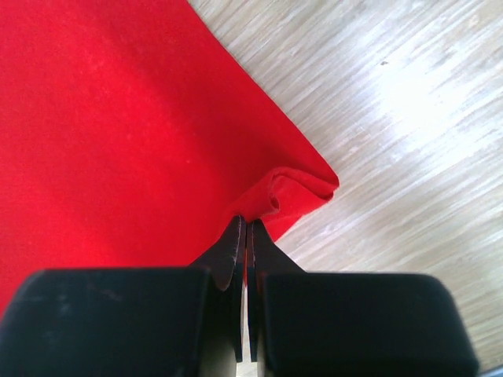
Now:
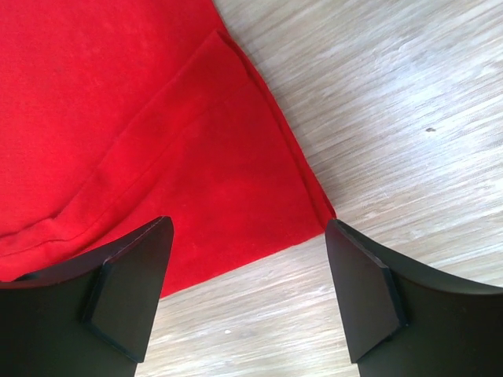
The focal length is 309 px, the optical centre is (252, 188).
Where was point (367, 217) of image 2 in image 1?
[351, 151]
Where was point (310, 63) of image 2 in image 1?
[275, 30]
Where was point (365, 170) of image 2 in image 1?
[339, 110]
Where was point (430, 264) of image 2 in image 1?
[414, 182]
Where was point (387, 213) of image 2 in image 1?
[367, 144]
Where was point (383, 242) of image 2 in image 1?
[371, 171]
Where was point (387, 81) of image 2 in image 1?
[340, 30]
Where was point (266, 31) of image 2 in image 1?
[234, 12]
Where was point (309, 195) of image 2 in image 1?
[298, 143]
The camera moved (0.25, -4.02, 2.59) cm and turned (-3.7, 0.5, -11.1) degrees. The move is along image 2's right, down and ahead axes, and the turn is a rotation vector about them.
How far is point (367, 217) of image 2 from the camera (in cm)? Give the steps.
In image 1: (351, 151)
Lens distortion: small
Corrected for the turn = (351, 151) rotated by (3.7, -0.5, 11.1) degrees = (356, 151)
Shift in y = 151 - 217 = -66 px
Pixels from centre = 151 - 188 = -37 px
Depth = (focal length * move down - pixels from centre * move ahead) / shift = (309 * (-4.02) - (-37) * 2.59) / (-66) = (-1242.18 - (-95.83)) / (-66) = -1146.35 / (-66) = 17.4 cm
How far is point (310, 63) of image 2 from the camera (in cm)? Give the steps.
In image 1: (275, 30)
Lens distortion: small
Corrected for the turn = (275, 30) rotated by (3.7, -0.5, 11.1) degrees = (306, 12)
Shift in y = 12 - 63 = -51 px
Pixels from centre = 12 - 188 = -176 px
Depth = (focal length * move down - pixels from centre * move ahead) / shift = (309 * (-4.02) - (-176) * 2.59) / (-51) = (-1242.18 - (-455.84)) / (-51) = -786.34 / (-51) = 15.4 cm
